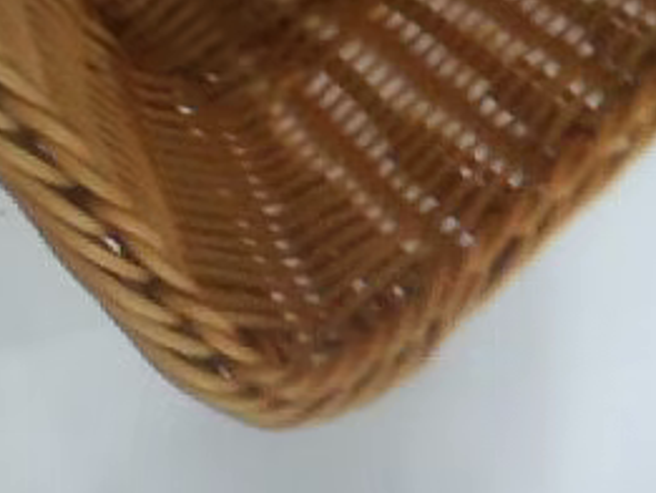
the spot at pixel (x=51, y=438) distance to camera: 0.339 m
closer: the spot at pixel (x=639, y=471) or the spot at pixel (x=292, y=207): the spot at pixel (x=292, y=207)
the spot at pixel (x=551, y=13) camera distance: 0.278 m
the spot at pixel (x=498, y=411) distance from lens: 0.411 m
the spot at pixel (x=398, y=111) depth estimate: 0.280 m
